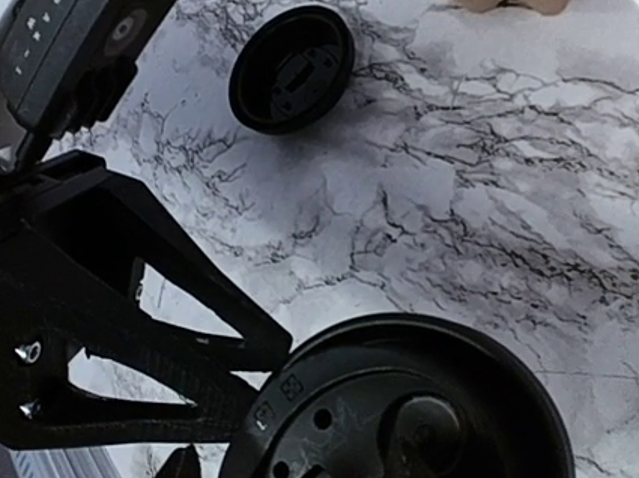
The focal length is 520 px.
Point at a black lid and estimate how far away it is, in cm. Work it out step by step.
Location: (293, 68)
Edge pixels: (242, 123), (344, 21)
Size in pixels = sqrt((344 - 242)^2 + (123 - 21)^2) = 144 px
Physical size ≈ 9.0 cm
Depth = focal length * physical size / size in pixels = 520 * 9.0 / 144 = 32.5 cm
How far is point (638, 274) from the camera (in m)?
0.176
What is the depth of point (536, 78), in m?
0.232
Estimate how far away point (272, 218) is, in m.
0.307
